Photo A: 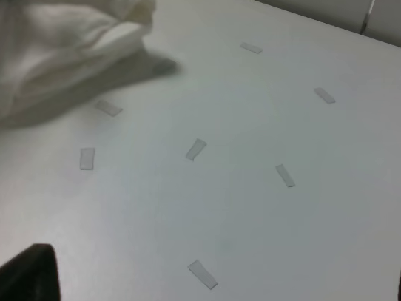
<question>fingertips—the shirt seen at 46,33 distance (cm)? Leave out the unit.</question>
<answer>37.2</answer>
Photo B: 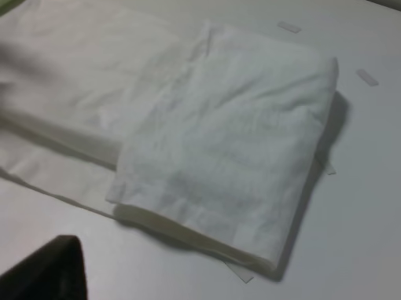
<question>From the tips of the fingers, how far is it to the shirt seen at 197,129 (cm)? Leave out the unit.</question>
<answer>28.1</answer>
